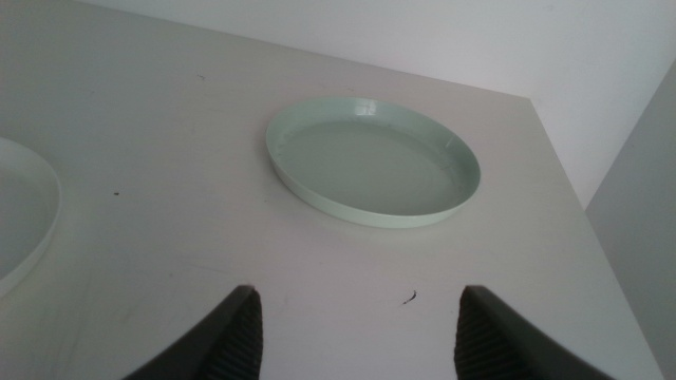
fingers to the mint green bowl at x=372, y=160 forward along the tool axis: 31.0 cm
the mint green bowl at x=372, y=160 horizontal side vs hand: right
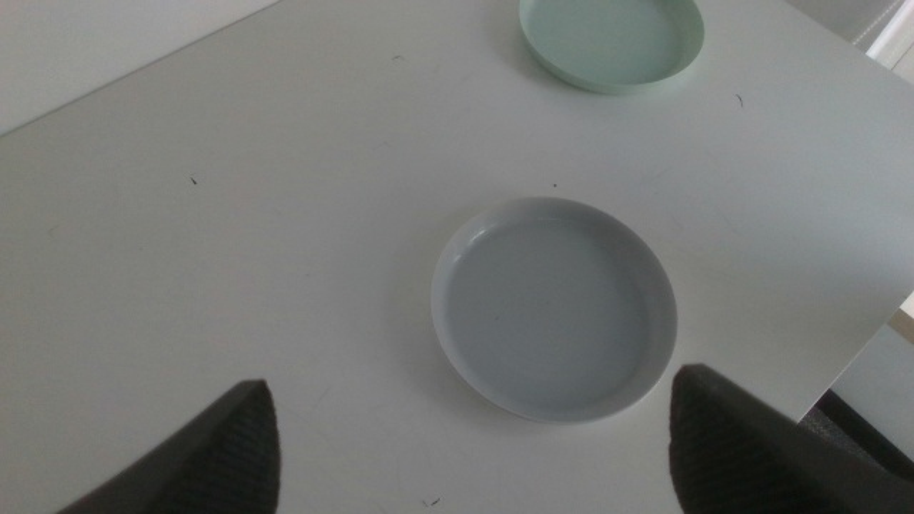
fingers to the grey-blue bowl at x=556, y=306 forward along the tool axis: 35.7 cm
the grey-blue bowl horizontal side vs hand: right
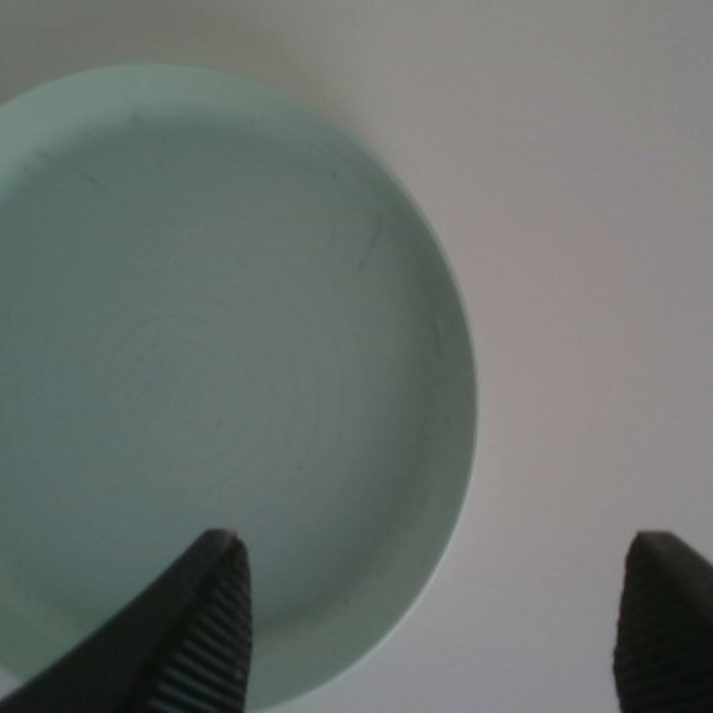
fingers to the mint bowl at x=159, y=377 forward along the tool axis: 15.9 cm
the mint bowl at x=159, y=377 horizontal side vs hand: left
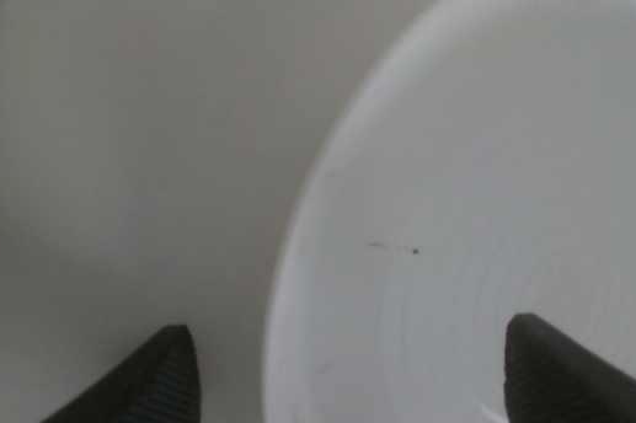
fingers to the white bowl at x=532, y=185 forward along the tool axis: 4.1 cm
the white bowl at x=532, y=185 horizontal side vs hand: right
